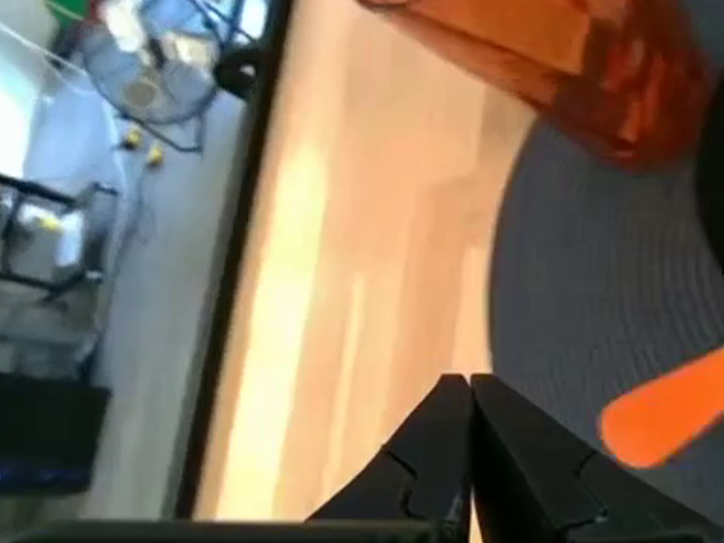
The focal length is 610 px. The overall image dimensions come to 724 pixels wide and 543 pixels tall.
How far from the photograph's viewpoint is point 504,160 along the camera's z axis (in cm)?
38.6

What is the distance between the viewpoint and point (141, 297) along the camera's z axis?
2814mm

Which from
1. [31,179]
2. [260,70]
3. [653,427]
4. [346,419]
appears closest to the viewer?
[653,427]

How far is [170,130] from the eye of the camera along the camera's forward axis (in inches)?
125.71

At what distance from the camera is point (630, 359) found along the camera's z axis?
0.281 metres

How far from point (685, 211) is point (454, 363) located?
0.151m

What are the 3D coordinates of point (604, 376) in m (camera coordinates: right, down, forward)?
(0.119, 0.051, 0.288)

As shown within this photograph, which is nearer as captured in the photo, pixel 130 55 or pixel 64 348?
pixel 130 55

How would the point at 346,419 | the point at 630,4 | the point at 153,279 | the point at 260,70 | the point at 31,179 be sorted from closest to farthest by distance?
the point at 630,4 → the point at 346,419 → the point at 260,70 → the point at 153,279 → the point at 31,179

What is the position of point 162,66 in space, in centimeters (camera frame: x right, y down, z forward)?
(-89.9, -92.7, 285.4)

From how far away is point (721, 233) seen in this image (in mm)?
233

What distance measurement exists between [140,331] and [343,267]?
2.461 m

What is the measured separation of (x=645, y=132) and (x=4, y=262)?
4338mm

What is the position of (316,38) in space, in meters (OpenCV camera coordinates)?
(-0.043, -0.226, 0.606)

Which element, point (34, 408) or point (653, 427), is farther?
point (34, 408)

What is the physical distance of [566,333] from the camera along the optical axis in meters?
0.310

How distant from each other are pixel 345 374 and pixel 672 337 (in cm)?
22.1

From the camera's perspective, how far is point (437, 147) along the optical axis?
0.435 meters

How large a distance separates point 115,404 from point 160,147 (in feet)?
4.413

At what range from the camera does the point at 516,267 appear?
349mm

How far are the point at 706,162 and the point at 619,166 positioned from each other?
0.257ft

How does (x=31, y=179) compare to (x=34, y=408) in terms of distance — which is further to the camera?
(x=31, y=179)

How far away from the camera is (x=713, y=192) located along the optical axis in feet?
0.780
